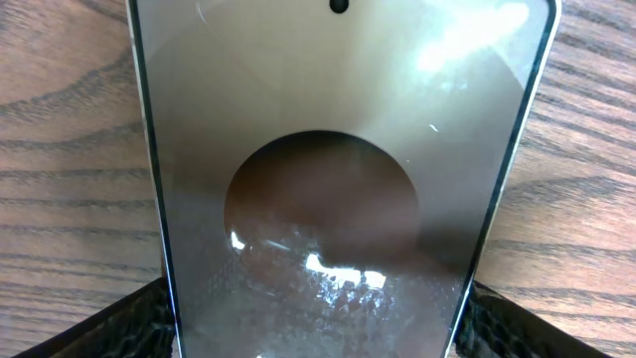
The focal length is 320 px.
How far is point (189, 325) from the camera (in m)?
0.093
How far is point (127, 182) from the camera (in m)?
0.082
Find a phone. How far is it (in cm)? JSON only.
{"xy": [336, 108], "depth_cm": 6.9}
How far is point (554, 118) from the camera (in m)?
0.074
